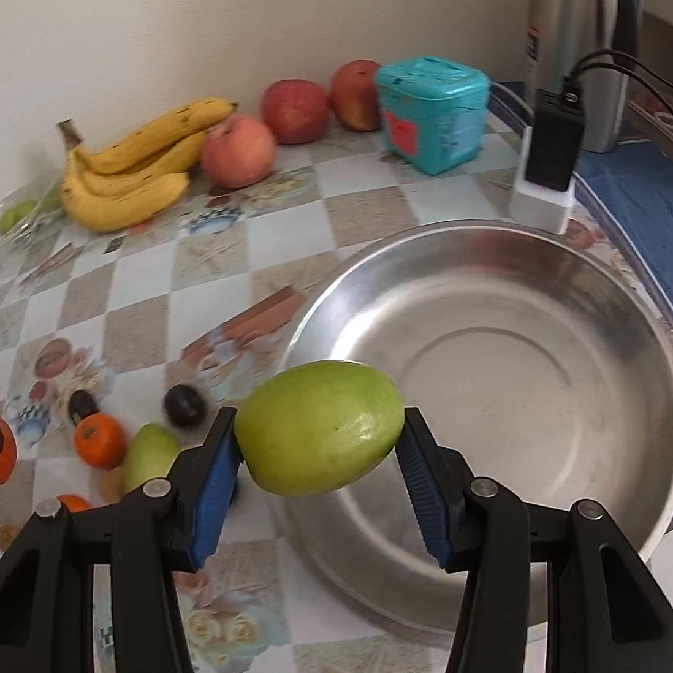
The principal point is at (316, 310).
What are the camera-frame x, y, z coordinates of the black charger, in cm? The axes are x right, y down, z forward.
Answer:
(16.6, -11.4, 20.5)
